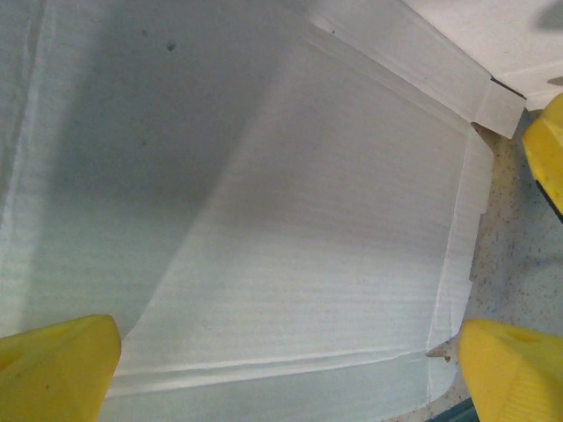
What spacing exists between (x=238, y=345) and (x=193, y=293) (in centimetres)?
2.8

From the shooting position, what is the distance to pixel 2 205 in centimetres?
8.0

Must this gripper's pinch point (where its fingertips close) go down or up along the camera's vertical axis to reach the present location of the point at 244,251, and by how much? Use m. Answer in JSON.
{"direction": "up", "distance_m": 0.020}

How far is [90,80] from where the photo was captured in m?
0.087

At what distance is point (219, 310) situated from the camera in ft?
0.378

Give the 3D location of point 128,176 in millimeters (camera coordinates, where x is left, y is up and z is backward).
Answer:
(43, 10, -95)

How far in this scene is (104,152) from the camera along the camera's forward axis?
91 mm

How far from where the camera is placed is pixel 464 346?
9.0 centimetres

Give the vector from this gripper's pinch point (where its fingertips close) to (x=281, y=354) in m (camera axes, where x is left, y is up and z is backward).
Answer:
(0.001, -0.022, -0.039)

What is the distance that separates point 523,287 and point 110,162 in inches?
11.26

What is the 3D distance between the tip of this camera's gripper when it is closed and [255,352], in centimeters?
3.8

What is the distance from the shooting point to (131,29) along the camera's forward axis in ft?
0.300

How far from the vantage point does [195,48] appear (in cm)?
10.1

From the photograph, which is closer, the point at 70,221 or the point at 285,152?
the point at 70,221

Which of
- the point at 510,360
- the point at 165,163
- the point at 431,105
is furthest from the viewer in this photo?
the point at 431,105

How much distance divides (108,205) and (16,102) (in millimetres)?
31

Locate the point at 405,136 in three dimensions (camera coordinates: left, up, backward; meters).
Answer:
(-0.058, 0.034, -0.158)

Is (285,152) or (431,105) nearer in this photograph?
(285,152)

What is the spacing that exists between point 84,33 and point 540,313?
1.143 feet

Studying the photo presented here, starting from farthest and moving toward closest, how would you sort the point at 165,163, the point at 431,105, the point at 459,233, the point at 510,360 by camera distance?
the point at 459,233
the point at 431,105
the point at 165,163
the point at 510,360

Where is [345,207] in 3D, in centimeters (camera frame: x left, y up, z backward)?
(-2.6, 0.1, -14.2)

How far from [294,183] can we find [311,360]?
0.242 ft

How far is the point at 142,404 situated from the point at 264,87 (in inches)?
4.27

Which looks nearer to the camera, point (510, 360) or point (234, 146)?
point (510, 360)

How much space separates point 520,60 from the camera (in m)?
0.171

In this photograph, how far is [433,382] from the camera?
0.608 feet

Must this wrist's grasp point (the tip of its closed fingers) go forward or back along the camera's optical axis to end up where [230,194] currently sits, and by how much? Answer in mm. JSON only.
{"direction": "forward", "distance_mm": 20}
